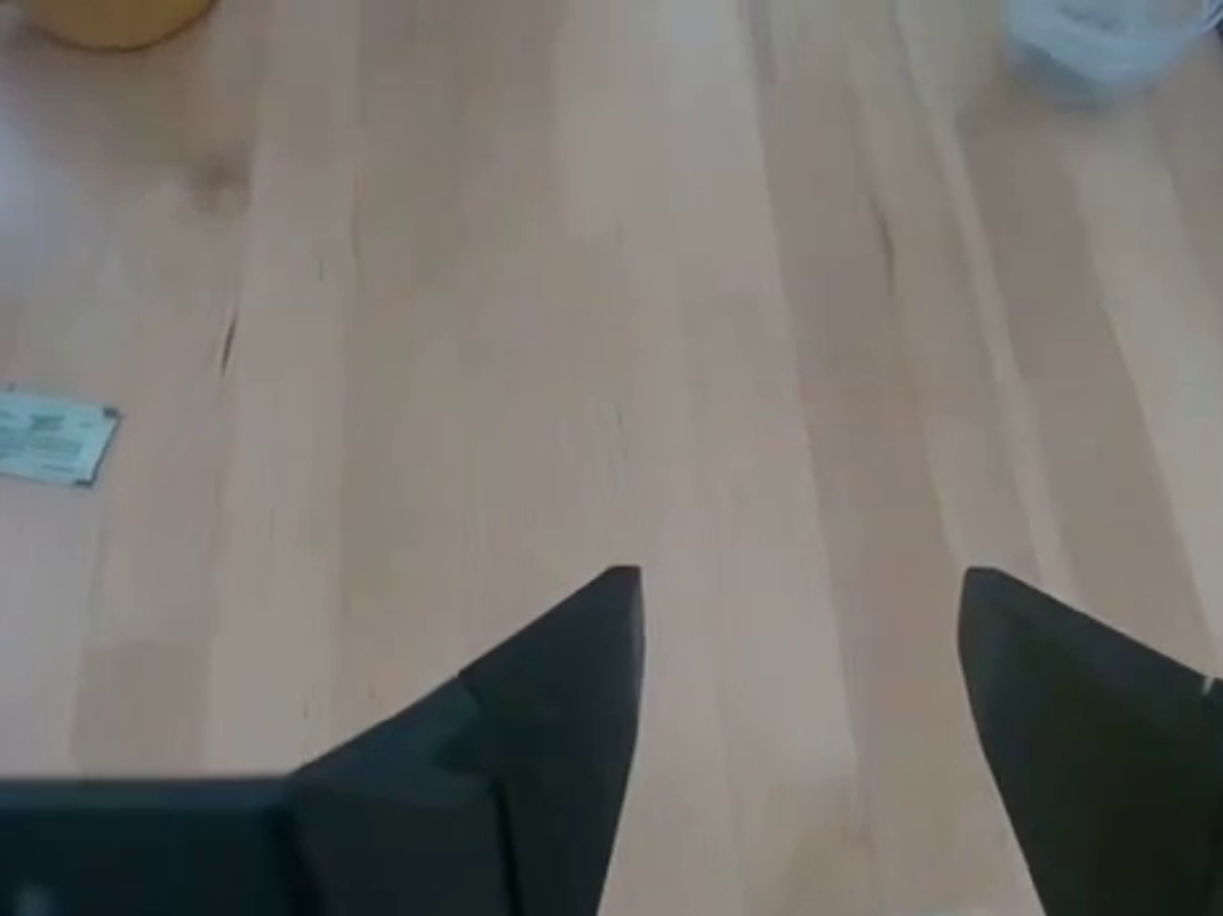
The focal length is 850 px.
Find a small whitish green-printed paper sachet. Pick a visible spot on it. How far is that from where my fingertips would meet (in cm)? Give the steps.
Where the fingertips would meet: pixel (797, 615), depth ≈ 10.9 cm
Small whitish green-printed paper sachet: pixel (33, 438), depth ≈ 34.2 cm
Forward = object depth − fingertip depth = 34.2 − 10.9 = 23.3 cm
Right of the fingertips ≈ -28.8 cm
Down from the fingertips ≈ -3.2 cm
Total distance = √(forward² + right² + down²) = √(23.3² + (-28.8)² + (-3.2)²) = 37.2 cm
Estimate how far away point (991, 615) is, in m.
0.093
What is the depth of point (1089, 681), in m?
0.075
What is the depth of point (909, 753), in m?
0.305
